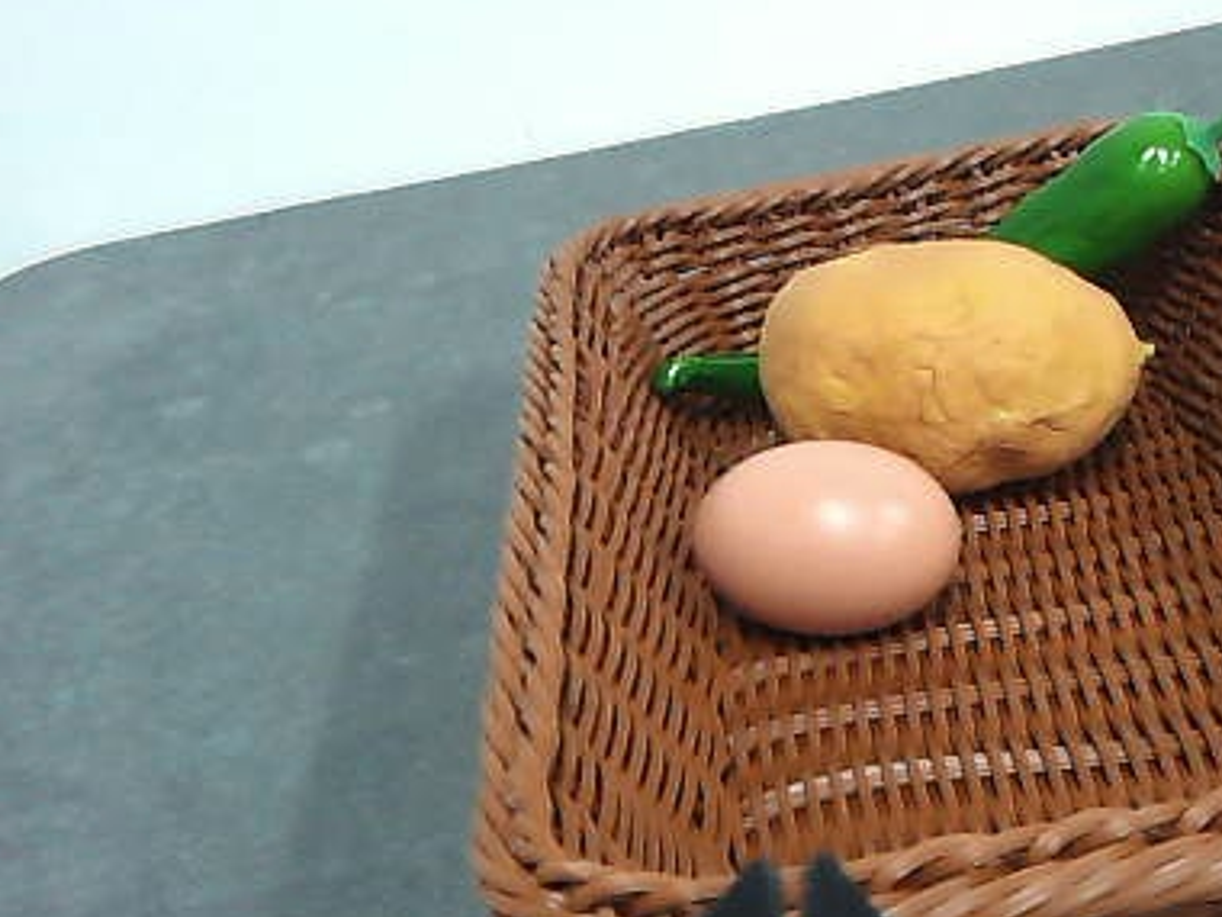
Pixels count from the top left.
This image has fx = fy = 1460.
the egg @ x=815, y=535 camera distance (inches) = 12
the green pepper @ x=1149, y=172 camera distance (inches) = 15
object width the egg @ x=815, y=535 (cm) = 6
